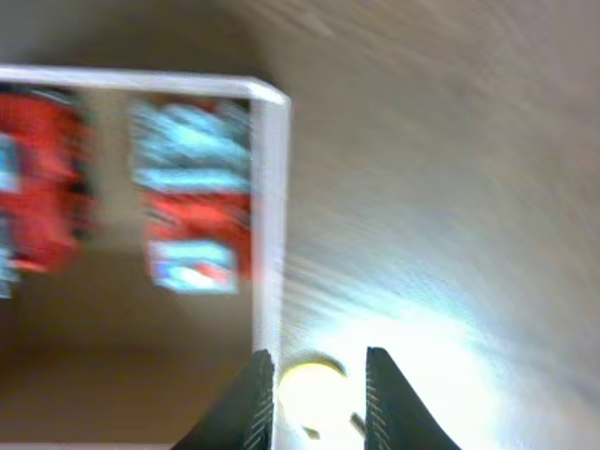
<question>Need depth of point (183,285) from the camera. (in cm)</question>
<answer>20.5 cm.</answer>
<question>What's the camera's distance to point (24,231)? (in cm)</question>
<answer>22.2 cm.</answer>
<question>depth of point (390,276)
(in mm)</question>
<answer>286 mm.</answer>
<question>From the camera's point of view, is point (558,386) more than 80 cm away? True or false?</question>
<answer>False.</answer>
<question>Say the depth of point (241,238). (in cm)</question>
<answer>20.8 cm.</answer>
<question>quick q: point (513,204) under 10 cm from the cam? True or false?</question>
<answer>False.</answer>
